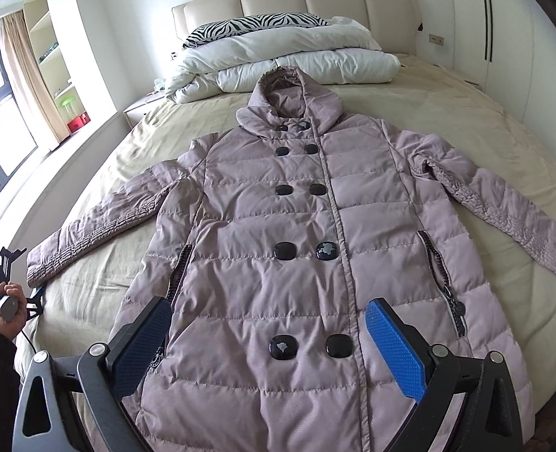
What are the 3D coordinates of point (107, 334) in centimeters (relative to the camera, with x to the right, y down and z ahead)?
(-23.7, 15.1, 24.0)

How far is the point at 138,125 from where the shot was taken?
0.804 metres

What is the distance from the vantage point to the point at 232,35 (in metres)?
0.698

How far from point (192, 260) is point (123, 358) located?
23.2 cm

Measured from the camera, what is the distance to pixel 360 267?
25.9 centimetres

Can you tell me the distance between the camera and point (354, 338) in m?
0.208

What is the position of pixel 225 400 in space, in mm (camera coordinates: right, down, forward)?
(-46, 161, 170)

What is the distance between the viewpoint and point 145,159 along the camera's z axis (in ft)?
1.832

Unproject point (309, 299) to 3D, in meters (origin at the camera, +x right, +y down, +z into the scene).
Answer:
(0.033, 0.078, 0.241)

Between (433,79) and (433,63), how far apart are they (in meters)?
1.188

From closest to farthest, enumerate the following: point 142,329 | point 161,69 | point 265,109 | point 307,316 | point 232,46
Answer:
point 142,329
point 307,316
point 265,109
point 232,46
point 161,69

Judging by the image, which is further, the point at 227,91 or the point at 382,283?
the point at 227,91

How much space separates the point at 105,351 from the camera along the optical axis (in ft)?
0.190

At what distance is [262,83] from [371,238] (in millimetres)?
535

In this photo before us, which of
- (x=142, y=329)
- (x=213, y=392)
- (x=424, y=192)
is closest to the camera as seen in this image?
(x=142, y=329)

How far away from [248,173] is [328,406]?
361 millimetres

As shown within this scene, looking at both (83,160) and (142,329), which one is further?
(83,160)

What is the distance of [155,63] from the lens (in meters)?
1.454

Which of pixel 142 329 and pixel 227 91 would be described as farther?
pixel 227 91

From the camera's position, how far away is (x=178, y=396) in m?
0.169

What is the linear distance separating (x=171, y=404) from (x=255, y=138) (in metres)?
0.481

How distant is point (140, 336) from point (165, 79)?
2.165 meters

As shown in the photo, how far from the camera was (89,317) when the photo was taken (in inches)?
9.92
